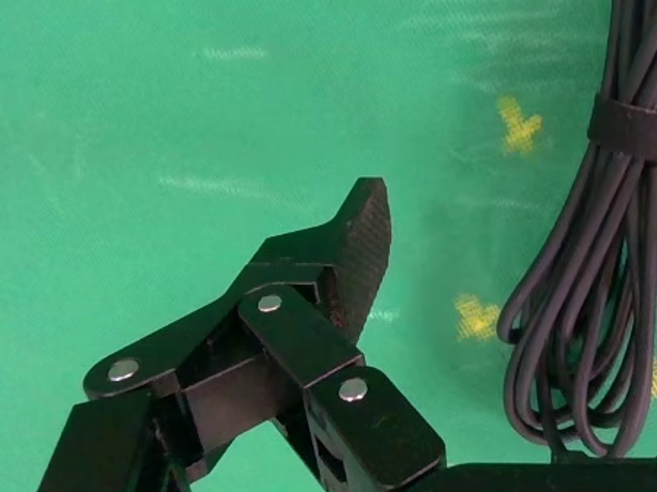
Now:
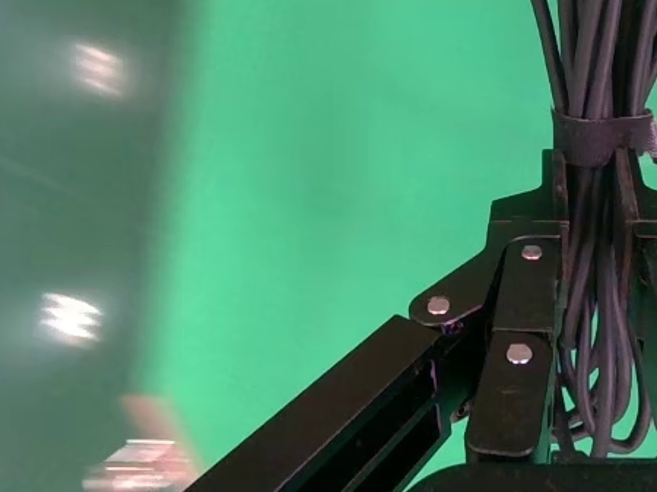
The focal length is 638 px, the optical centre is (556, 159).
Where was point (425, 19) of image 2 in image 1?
out of view
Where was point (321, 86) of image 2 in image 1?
out of view
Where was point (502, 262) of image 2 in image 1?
on the gripper
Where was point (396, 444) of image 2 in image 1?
on the gripper
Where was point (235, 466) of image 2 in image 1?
on the gripper
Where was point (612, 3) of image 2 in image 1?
moved
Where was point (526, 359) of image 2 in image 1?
on the gripper
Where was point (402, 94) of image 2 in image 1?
out of view
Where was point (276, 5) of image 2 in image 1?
out of view
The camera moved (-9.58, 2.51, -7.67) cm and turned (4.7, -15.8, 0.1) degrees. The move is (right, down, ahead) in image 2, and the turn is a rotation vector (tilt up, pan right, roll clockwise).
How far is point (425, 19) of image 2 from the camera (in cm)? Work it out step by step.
Same point in image 1: out of view, so can't triangulate
Depth by eye: about 29.1 cm
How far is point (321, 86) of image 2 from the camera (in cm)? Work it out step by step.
Same point in image 1: out of view, so can't triangulate
Depth by eye: about 30.5 cm
